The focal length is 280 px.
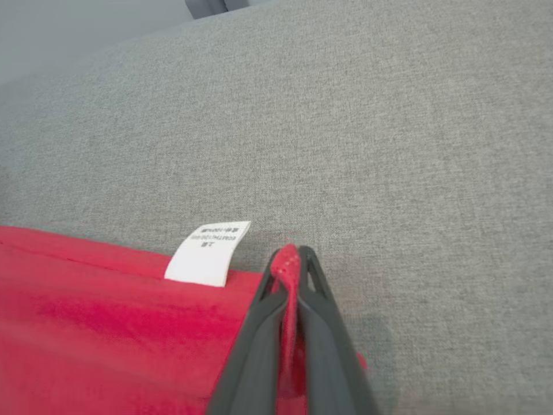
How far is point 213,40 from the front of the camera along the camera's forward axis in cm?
24.4

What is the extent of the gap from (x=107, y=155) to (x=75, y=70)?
156 millimetres

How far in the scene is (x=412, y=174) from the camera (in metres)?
0.140

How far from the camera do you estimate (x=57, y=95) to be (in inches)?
10.64

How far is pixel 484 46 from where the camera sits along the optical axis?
0.166 meters

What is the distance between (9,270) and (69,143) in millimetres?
122

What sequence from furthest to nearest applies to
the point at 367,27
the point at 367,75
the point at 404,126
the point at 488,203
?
the point at 367,27 → the point at 367,75 → the point at 404,126 → the point at 488,203

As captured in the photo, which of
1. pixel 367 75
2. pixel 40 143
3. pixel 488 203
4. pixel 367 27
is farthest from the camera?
pixel 40 143

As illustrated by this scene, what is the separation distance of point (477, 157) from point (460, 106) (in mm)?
33

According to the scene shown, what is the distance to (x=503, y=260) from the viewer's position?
0.114 metres

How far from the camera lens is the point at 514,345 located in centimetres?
10.1

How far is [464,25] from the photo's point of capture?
0.584ft

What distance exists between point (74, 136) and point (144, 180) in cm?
9.3

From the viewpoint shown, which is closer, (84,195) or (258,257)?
(258,257)

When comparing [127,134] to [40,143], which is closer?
[127,134]

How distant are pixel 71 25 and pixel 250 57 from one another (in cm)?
60.7

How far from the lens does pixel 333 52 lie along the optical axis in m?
0.194

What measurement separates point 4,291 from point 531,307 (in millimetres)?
231

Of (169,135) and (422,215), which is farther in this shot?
(169,135)

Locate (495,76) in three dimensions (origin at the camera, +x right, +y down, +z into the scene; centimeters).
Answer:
(12.0, -7.2, 15.4)

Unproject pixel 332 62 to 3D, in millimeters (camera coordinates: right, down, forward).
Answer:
(36, -93, 189)

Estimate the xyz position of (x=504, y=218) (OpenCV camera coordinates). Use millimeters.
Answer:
(102, 5, 121)

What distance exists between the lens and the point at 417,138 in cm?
14.8
